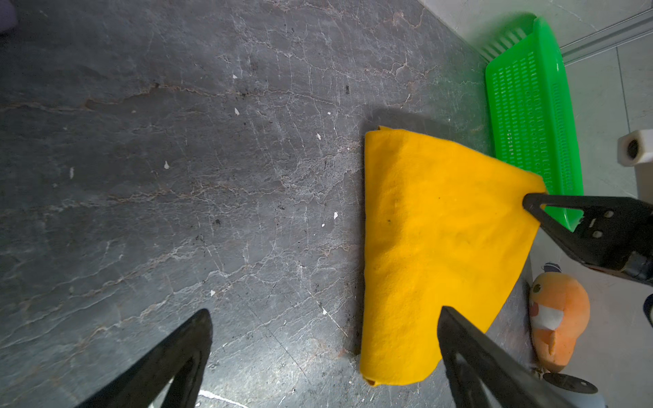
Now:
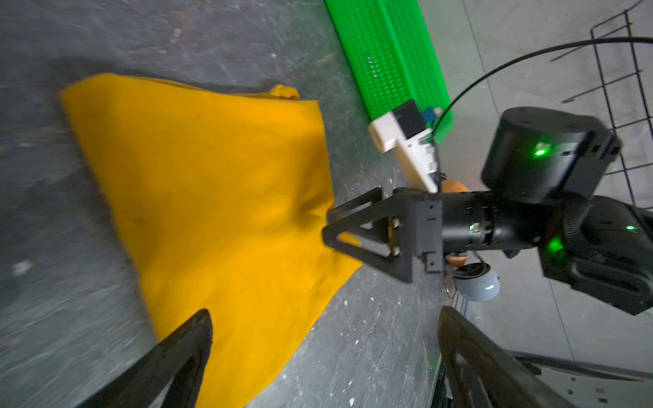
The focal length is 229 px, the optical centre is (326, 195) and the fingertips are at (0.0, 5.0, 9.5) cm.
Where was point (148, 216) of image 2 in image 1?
[395, 221]
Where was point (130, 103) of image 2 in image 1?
[409, 148]
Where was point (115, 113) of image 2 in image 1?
[400, 153]
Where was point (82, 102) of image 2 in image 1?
[383, 142]
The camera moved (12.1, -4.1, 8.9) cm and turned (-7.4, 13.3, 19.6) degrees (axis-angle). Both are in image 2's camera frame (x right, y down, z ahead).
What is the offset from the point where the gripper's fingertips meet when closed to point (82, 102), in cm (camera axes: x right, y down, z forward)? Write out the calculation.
In image 1: (383, 142)
Lens distortion: small
Corrected for the turn = (383, 142) rotated by (7.4, -13.3, -19.6) degrees = (304, 104)
Parallax in x = 304 − 82 = 222 px
Pixels from centre = 304 − 326 = -22 px
Depth = (focal length × move right − pixels from centre × move ahead) ÷ parallax = (229 × 12.1 − (-22) × 8.9) ÷ 222 = (2770.9 − (-195.8)) ÷ 222 = 2966.7 ÷ 222 = 13.4 cm
Right of the camera ≈ -14.3 cm
Down from the camera ≈ -5.1 cm
From the fingertips = (right, down, depth) − fingertips = (-14.3, -5.1, 13.4) − (0.0, 5.0, 9.5) = (-14.3, -10.1, 3.9) cm
If I closed now, would that point be between the fingertips? no
